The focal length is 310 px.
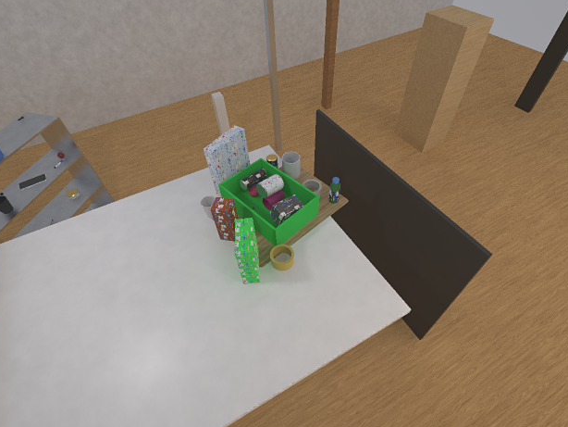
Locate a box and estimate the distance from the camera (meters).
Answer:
(225, 218), 1.242 meters

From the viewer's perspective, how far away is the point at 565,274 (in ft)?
6.64

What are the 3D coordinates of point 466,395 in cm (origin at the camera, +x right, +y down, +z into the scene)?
(93.8, 93.2, 161.0)

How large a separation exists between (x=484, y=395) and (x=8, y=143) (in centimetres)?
291.9

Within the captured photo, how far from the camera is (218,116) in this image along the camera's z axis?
263.2 cm

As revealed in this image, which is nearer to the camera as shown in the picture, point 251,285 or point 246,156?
point 251,285

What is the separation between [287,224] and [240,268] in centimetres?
26.9

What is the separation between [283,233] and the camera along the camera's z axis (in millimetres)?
1296

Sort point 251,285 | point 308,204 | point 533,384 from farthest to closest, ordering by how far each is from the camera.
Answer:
1. point 533,384
2. point 308,204
3. point 251,285

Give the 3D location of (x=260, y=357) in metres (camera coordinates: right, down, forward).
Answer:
(-0.080, 0.479, 1.044)

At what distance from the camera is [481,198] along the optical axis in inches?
97.55

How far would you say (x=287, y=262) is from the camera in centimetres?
122.1

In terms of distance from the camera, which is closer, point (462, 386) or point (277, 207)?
point (277, 207)

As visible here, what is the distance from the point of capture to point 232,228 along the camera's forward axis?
4.218 ft

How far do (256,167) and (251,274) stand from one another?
581 millimetres

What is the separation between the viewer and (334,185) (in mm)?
1398

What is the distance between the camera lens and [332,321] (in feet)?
3.64

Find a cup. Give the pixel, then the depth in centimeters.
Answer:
(273,199), 142.8 centimeters

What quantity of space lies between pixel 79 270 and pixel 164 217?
1.313 feet
